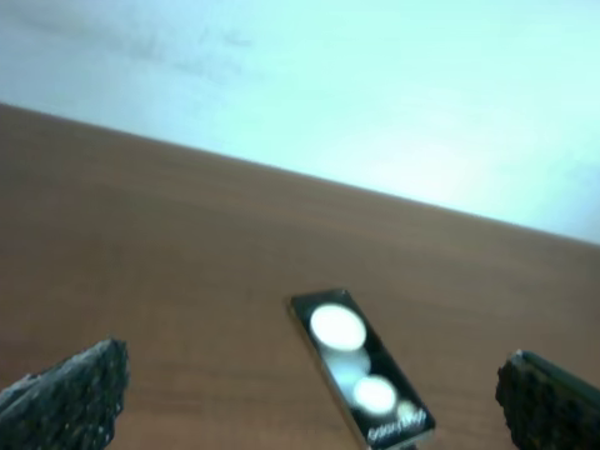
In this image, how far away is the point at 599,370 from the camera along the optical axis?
44.9 centimetres

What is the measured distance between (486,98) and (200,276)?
0.48 m

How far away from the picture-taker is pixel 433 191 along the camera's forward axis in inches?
26.84

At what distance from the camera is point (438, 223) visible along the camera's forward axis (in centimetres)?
64.1

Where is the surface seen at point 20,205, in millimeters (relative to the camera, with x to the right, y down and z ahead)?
(-287, -20, 430)

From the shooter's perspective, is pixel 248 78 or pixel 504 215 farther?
pixel 504 215

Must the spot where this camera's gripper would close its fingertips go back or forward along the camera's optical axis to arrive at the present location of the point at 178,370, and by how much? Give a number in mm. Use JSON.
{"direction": "forward", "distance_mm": 226}

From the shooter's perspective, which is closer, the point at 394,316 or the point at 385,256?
the point at 394,316

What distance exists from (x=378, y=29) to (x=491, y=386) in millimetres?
458

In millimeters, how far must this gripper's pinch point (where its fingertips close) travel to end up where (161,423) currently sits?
238

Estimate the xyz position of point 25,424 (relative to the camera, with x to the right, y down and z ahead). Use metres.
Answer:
(-0.043, 0.032, 0.066)

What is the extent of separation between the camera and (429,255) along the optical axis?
1.826ft

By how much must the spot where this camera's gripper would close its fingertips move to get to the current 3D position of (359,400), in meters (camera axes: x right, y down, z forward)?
(0.045, 0.112, 0.239)

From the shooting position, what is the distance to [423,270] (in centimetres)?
52.4

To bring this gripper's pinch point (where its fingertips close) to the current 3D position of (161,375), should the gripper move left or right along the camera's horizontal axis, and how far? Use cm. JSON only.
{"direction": "left", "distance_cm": 10.9}

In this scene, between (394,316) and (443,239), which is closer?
(394,316)

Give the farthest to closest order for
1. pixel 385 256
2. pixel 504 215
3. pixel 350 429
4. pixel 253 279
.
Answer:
1. pixel 504 215
2. pixel 385 256
3. pixel 253 279
4. pixel 350 429

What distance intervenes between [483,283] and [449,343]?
0.15 metres

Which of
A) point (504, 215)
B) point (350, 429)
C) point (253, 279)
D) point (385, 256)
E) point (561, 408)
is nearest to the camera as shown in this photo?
point (561, 408)

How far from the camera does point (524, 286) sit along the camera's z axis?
55.5 cm

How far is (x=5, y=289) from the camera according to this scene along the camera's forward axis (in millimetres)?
343

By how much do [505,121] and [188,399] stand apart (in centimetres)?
58.4

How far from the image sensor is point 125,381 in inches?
3.91

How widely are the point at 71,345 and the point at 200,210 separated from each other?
0.22m

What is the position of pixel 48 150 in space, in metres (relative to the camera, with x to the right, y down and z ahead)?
(-0.316, -0.094, 0.525)

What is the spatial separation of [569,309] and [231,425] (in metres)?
0.49

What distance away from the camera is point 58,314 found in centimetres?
33.6
